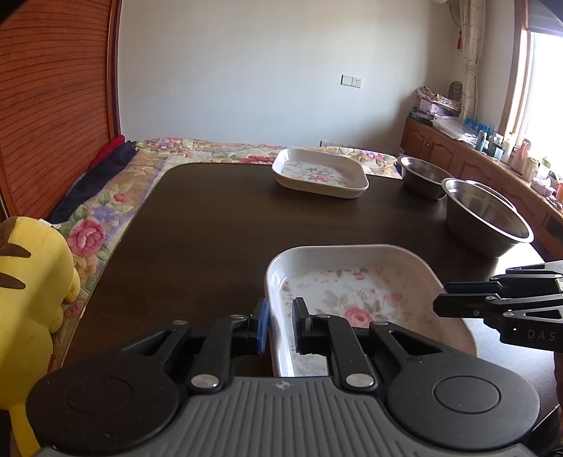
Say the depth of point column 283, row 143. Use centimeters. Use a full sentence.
Looking through the camera, point column 283, row 143 is about 203.8cm away.
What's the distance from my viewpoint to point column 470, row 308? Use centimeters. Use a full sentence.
Along the camera's viewing axis, point column 470, row 308 is 14.4cm out.
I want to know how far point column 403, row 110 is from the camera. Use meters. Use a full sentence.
Along the camera's viewing axis, point column 403, row 110 is 1.909m out.
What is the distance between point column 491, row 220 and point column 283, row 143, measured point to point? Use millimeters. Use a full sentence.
Taking depth into account, point column 491, row 220 and point column 283, row 143 are 1898mm apart.
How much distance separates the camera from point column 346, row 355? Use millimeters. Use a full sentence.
The depth of point column 346, row 355 is 72mm.
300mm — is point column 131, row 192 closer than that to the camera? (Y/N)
N
